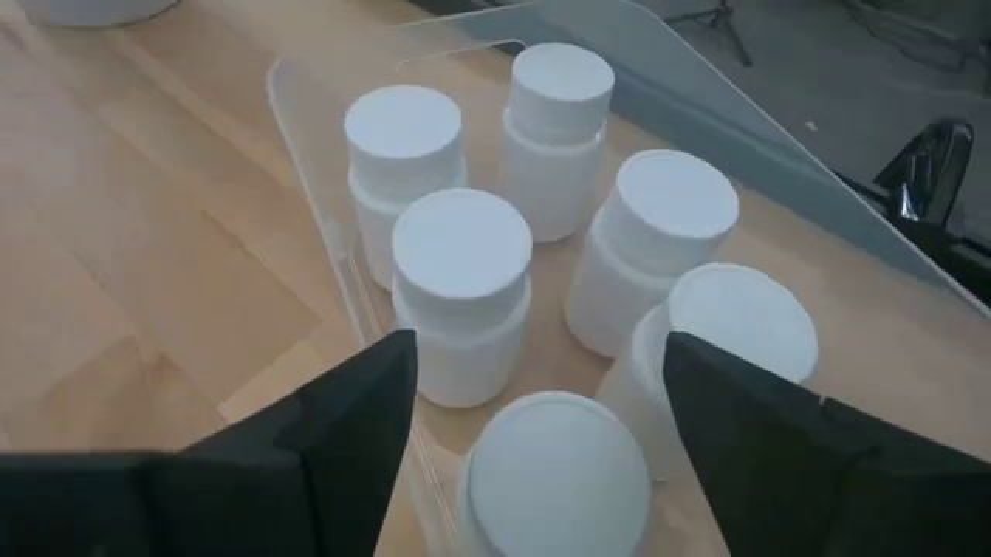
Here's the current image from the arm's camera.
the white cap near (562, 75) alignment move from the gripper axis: Right by 0.012 metres, up by 0.060 metres.
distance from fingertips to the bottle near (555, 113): 0.095 metres.
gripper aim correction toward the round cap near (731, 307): Right by 0.046 metres, up by 0.008 metres.
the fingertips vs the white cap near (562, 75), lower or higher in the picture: Lower.
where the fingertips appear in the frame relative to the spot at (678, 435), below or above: Above.
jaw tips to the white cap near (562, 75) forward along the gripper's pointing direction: 0.088 metres.
